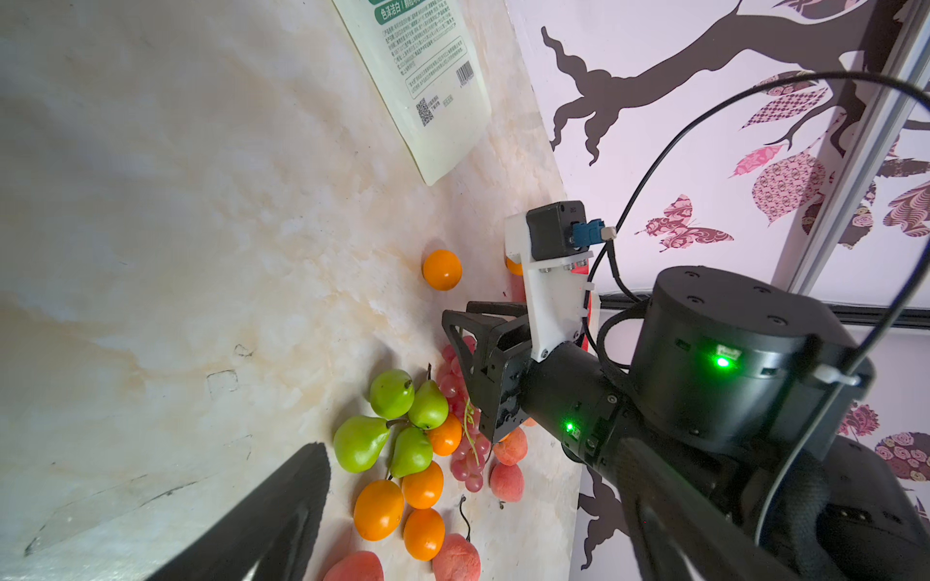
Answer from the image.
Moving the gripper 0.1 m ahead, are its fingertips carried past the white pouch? no
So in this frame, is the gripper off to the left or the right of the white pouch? right
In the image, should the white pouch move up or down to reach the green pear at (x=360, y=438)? down
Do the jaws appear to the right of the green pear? yes
